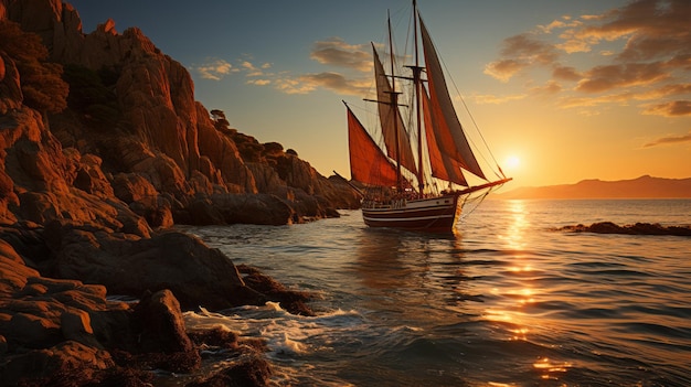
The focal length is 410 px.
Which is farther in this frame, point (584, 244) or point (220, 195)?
point (220, 195)

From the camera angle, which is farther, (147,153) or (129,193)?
(147,153)

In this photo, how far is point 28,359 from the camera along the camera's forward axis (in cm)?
532

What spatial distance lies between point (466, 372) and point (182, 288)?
6.95 meters

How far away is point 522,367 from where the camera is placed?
22.2ft

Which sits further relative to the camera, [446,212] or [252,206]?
[252,206]

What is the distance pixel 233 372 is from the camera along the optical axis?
227 inches

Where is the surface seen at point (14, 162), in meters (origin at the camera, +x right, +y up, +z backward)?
(-14.62, 1.37, -18.27)

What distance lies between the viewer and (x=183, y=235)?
11203 mm

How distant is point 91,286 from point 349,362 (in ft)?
17.4

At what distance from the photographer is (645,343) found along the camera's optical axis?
27.0ft

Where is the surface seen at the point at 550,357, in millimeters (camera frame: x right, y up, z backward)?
(3589, -2883, -7242)

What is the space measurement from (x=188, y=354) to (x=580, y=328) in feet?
26.7

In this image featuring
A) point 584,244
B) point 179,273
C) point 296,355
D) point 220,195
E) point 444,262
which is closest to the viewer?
point 296,355

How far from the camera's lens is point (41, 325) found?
6.04 m

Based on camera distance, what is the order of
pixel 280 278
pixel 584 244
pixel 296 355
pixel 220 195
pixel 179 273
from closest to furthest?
1. pixel 296 355
2. pixel 179 273
3. pixel 280 278
4. pixel 584 244
5. pixel 220 195

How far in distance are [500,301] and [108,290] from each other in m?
10.4

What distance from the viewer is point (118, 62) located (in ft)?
230

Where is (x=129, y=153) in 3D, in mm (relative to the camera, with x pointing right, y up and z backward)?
(-26134, 4812, -50031)

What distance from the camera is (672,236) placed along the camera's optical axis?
36.2 meters

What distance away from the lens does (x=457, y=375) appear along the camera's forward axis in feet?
21.2

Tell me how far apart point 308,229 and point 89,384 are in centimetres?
3645

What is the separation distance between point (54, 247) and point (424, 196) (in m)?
40.1
